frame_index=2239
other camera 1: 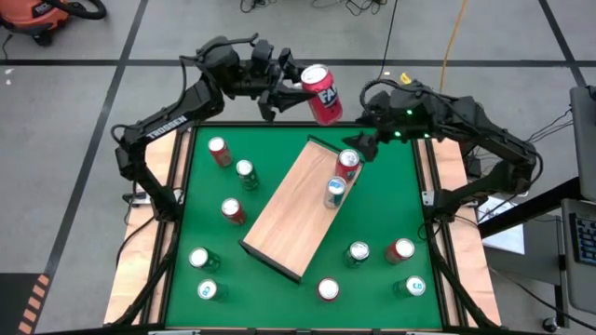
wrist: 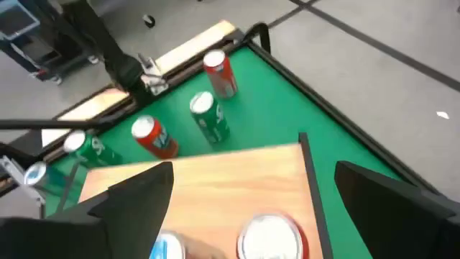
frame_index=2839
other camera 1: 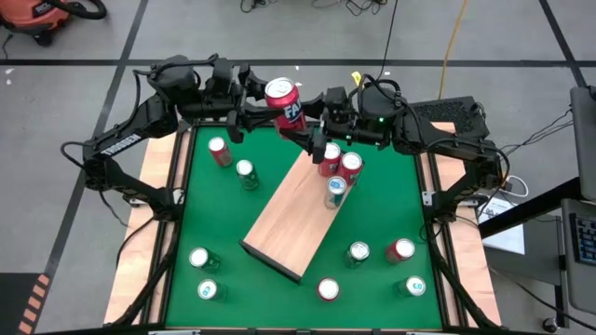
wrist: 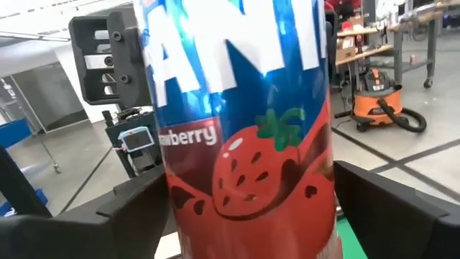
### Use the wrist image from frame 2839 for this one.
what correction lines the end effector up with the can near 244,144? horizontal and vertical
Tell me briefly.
Just 0.6 centimetres left and 2.7 centimetres up.

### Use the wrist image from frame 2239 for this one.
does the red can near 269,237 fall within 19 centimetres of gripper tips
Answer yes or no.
Yes

